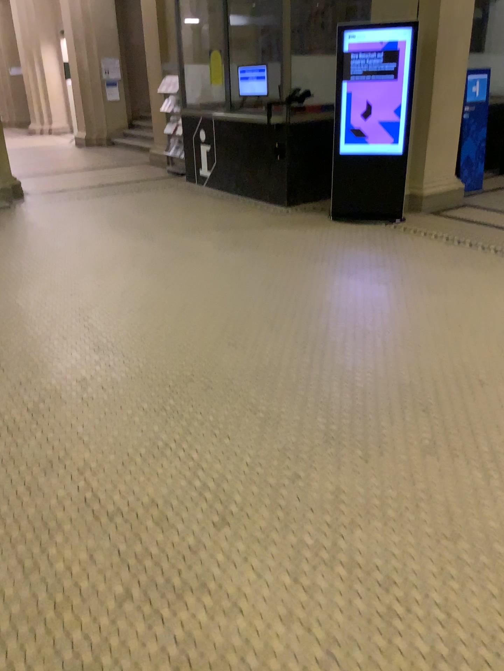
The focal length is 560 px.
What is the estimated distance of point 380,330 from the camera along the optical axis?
3334 millimetres

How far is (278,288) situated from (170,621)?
274 cm

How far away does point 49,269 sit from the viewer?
4.57m

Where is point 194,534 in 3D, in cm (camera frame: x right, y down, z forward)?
(-19, 70, 189)

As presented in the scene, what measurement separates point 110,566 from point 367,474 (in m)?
0.99

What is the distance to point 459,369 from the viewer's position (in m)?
2.88

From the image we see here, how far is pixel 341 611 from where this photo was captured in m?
1.61

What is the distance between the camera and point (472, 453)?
7.40 ft

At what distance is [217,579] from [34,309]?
2.66 meters

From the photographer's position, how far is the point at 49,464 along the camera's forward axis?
7.44 feet

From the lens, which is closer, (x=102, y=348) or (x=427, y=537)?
(x=427, y=537)

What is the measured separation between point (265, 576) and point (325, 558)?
207 millimetres

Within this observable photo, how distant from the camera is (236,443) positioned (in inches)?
93.0

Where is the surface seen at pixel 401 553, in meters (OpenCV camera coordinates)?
(0.49, 0.73, 1.80)

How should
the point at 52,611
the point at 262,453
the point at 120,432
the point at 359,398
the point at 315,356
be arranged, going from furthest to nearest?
the point at 315,356, the point at 359,398, the point at 120,432, the point at 262,453, the point at 52,611

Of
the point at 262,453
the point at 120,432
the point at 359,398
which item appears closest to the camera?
the point at 262,453

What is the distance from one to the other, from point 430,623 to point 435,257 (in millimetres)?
3534

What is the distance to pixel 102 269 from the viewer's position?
14.9 feet

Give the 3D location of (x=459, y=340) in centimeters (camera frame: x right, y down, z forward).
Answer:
(119, 7, 318)

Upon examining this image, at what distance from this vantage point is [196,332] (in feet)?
11.1

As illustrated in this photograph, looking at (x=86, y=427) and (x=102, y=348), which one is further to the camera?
(x=102, y=348)

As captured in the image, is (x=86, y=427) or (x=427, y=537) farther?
(x=86, y=427)

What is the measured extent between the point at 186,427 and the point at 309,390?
644 millimetres
